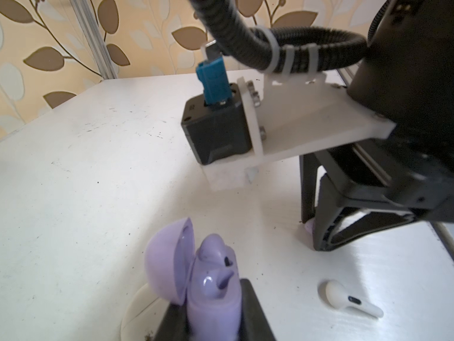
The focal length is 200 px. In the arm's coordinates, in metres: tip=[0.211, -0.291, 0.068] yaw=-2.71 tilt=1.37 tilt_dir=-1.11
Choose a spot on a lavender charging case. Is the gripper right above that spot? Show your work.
Lavender charging case: at (194, 278)
Spot straight below the gripper: (215, 289)
Offset right in the image ≈ -0.008 m
Offset up in the image ≈ -0.001 m
Image right, in the arm's axes = (cos(yaw), sin(yaw)) = (cos(-2.71), sin(-2.71)) = (-0.908, -0.418)
Image up, in the arm's axes = (-sin(yaw), cos(yaw)) = (0.418, -0.908)
Move = offset right · image right + offset up · image up = -0.008 · (-0.908, -0.418) + (-0.001) · (0.418, -0.908) = (0.007, 0.004) m
New position = tip + move = (0.211, -0.291) + (0.007, 0.004) = (0.218, -0.287) m
Distance to move = √(0.007² + 0.004²) = 0.008 m
Lined up (within 0.02 m)? 0.008 < 0.02, so yes
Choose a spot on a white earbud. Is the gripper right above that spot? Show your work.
White earbud: at (340, 299)
Spot straight below the gripper: (215, 289)
Offset right in the image ≈ 0.075 m
Offset up in the image ≈ 0.013 m (measured parallel to the ground, though from here the point appears below the landing spot)
Image right, in the arm's axes = (cos(yaw), sin(yaw)) = (cos(-2.71), sin(-2.71)) = (-0.908, -0.418)
Image up, in the arm's axes = (-sin(yaw), cos(yaw)) = (0.418, -0.908)
Move = offset right · image right + offset up · image up = 0.075 · (-0.908, -0.418) + 0.013 · (0.418, -0.908) = (-0.063, -0.043) m
New position = tip + move = (0.211, -0.291) + (-0.063, -0.043) = (0.148, -0.334) m
Distance to move = √((-0.063)² + (-0.043)²) = 0.076 m
Lined up (within 0.02 m)? 0.076 ≥ 0.02, so no
